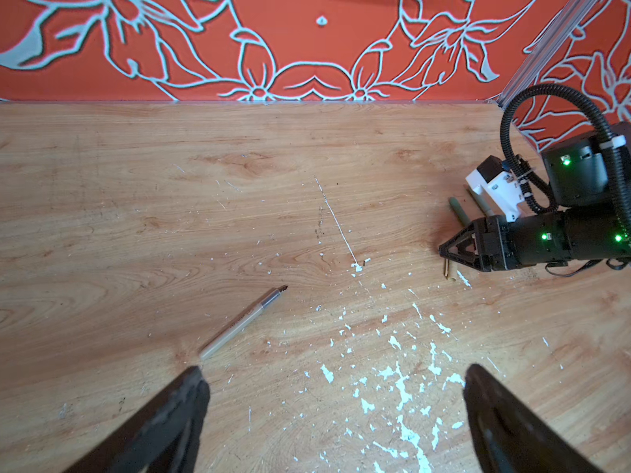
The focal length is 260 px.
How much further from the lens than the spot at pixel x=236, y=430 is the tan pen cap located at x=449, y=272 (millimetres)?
130 mm
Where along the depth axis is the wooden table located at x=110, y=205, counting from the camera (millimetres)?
384 mm
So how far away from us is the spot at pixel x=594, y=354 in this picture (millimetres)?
383 mm
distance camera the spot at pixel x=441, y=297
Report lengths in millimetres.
392 mm
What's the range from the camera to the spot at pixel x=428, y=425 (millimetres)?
309 mm
